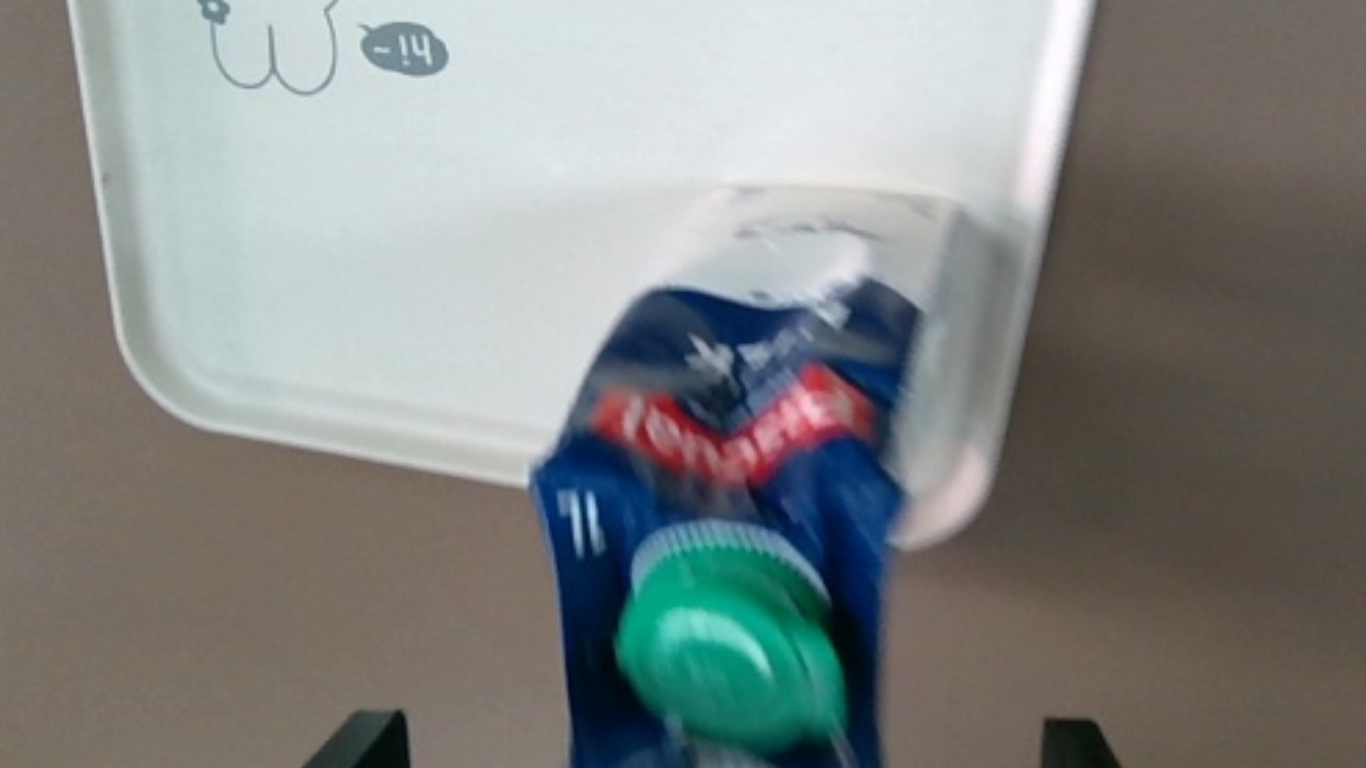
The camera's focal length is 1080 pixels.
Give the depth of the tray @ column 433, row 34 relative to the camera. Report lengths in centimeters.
Approximately 33.3 centimeters.
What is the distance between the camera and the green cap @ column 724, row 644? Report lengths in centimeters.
Approximately 15.1 centimeters.
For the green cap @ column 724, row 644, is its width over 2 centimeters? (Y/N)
Y.
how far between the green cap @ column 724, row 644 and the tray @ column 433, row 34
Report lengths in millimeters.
Approximately 253 millimeters.
